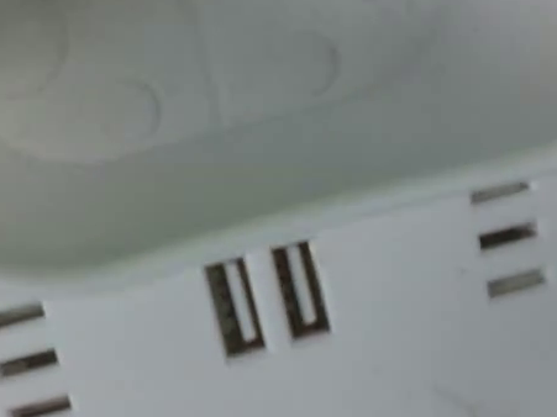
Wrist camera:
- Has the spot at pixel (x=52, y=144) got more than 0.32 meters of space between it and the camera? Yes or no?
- no
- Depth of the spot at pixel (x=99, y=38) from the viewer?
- roughly 0.139 meters
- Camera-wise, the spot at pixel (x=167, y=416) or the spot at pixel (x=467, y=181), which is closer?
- the spot at pixel (x=467, y=181)
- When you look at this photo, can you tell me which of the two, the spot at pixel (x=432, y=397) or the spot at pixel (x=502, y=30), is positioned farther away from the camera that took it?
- the spot at pixel (x=432, y=397)
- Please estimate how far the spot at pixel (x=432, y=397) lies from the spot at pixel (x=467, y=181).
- roughly 0.070 meters
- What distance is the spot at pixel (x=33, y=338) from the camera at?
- roughly 0.140 meters
